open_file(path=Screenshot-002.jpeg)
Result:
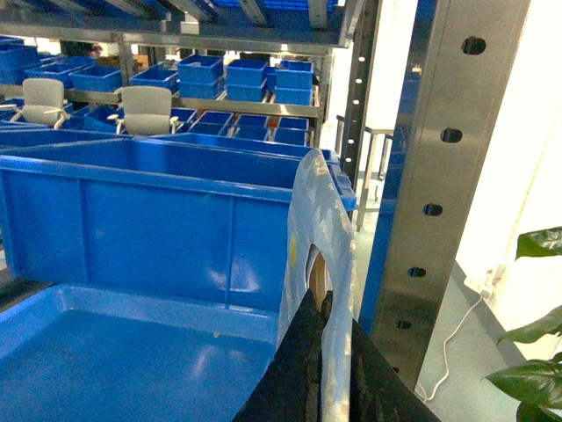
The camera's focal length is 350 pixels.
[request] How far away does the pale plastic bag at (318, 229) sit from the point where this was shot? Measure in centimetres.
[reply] 10.8
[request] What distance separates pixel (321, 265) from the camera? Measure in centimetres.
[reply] 10.0
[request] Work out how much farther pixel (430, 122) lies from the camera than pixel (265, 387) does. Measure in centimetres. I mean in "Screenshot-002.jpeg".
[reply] 14.5
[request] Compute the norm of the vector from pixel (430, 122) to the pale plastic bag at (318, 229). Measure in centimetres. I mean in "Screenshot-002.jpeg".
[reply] 14.1
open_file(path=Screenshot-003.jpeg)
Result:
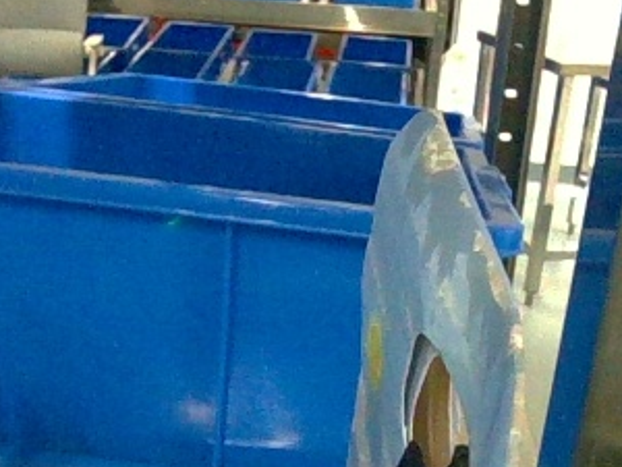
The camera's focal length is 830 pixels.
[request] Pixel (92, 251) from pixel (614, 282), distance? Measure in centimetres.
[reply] 27.8
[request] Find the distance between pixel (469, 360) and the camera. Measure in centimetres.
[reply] 9.2
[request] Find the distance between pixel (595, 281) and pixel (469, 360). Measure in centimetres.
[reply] 17.3
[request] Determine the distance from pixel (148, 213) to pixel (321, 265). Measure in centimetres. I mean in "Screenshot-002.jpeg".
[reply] 37.3
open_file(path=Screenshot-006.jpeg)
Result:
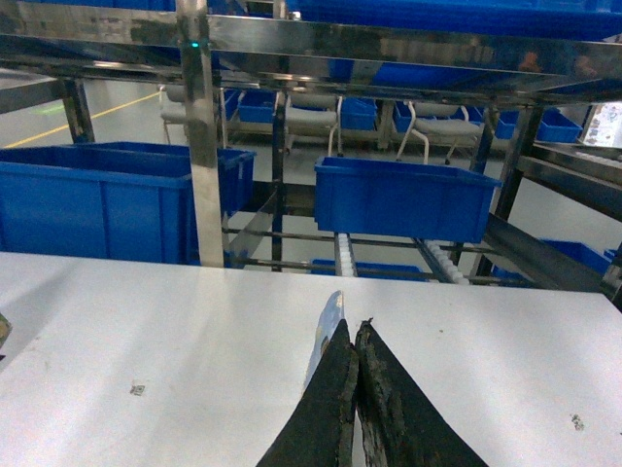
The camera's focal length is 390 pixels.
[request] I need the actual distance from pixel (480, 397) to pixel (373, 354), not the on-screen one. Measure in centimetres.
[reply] 40.6
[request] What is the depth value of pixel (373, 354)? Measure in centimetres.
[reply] 8.4
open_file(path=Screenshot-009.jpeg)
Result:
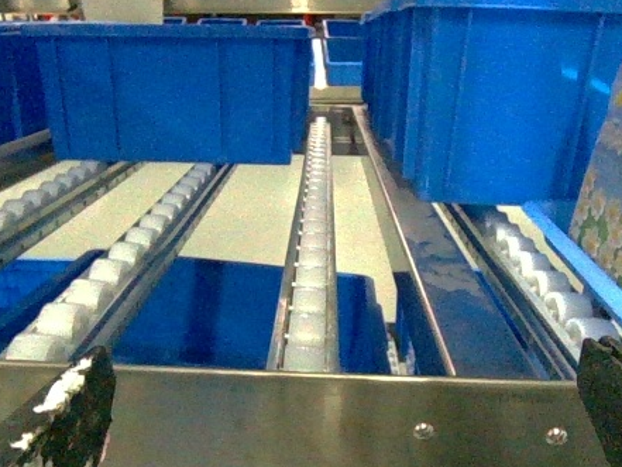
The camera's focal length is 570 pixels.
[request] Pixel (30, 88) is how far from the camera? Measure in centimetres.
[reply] 75.6
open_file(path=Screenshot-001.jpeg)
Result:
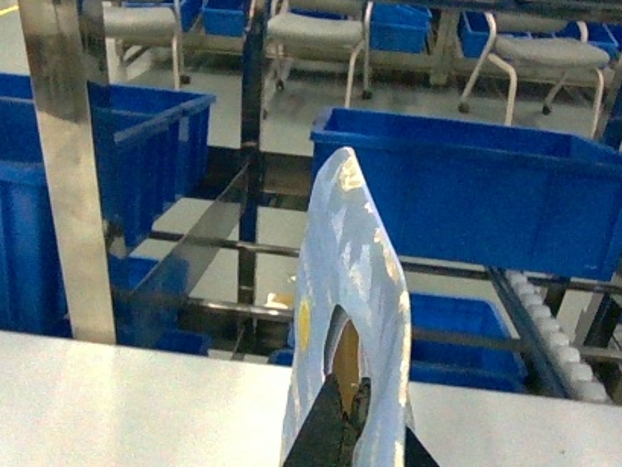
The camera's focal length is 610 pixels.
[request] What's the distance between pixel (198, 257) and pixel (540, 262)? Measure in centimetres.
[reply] 49.5
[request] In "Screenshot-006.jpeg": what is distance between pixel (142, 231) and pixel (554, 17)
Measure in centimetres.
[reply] 65.8
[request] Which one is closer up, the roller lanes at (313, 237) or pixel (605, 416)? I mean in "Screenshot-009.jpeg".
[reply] pixel (605, 416)
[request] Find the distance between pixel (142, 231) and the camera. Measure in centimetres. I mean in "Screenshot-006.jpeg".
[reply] 67.0
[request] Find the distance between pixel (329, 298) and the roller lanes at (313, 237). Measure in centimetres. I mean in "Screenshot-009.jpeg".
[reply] 10.9
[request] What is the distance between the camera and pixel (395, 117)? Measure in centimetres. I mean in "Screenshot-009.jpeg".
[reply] 55.8
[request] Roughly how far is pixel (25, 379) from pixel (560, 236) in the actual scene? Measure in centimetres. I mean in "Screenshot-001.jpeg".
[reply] 72.5
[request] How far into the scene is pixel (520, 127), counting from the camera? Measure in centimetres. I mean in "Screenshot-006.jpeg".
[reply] 112.4
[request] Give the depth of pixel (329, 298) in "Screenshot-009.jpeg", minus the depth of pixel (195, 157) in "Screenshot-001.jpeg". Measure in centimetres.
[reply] -72.1
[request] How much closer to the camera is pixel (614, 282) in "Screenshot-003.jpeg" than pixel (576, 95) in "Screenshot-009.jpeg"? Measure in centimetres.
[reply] 21.6
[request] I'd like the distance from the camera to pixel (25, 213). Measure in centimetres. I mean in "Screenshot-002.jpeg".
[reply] 44.0
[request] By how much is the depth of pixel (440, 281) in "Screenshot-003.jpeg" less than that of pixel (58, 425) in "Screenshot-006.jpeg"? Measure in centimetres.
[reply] 26.2
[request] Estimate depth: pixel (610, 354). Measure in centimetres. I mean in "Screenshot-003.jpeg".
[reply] 24.5
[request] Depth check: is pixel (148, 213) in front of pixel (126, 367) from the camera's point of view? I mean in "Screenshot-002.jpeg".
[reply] No
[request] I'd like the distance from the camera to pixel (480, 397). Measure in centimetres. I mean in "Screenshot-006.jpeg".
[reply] 42.5
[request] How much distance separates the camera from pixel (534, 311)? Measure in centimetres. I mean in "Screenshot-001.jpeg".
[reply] 77.1
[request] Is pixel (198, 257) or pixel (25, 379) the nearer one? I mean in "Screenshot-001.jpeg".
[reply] pixel (25, 379)
